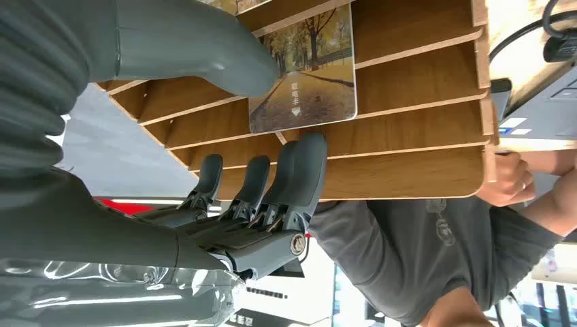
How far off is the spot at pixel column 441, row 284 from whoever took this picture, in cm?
62.4
